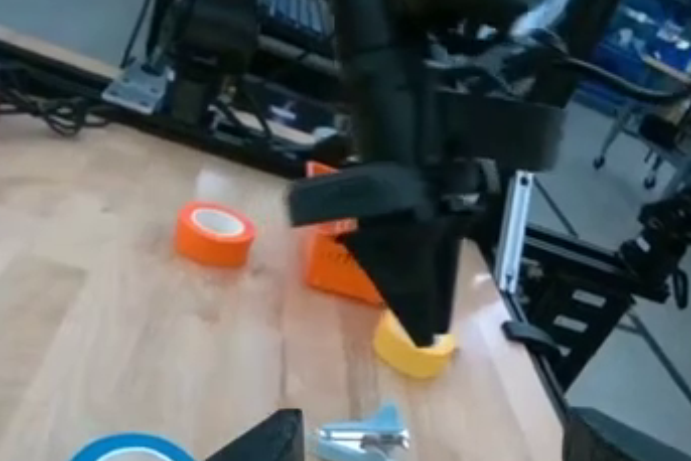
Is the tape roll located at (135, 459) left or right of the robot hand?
left
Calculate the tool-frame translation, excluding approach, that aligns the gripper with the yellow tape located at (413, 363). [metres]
0.020 metres to the right, then 0.144 metres down
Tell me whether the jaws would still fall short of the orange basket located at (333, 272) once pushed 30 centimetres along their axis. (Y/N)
Y
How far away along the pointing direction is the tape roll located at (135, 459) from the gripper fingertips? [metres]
approximately 0.168 metres
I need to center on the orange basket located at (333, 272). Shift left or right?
left
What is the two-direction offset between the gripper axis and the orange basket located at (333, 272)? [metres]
0.043 metres to the left, then 0.094 metres down
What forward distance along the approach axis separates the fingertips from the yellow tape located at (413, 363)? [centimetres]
approximately 34.9 centimetres
